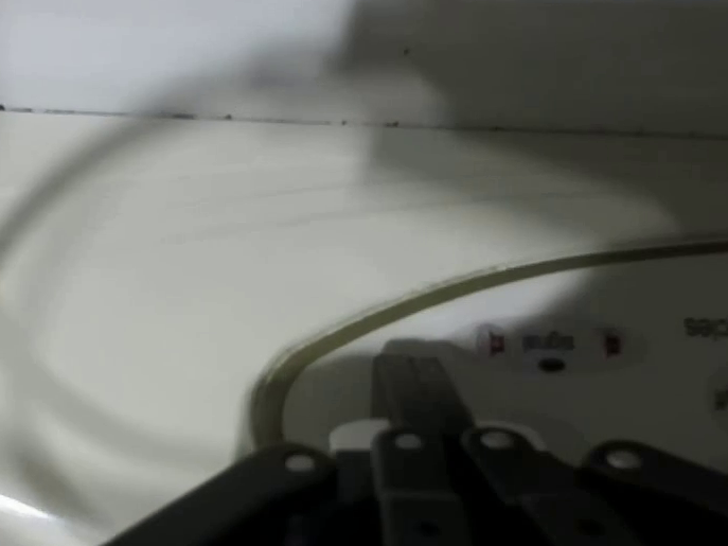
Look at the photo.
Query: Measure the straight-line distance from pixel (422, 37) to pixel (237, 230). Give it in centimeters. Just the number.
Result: 6.0
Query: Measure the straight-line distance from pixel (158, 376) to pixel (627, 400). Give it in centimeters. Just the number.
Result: 10.8
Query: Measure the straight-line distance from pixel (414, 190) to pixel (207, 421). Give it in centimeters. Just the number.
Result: 7.5
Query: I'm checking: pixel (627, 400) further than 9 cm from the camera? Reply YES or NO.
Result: YES
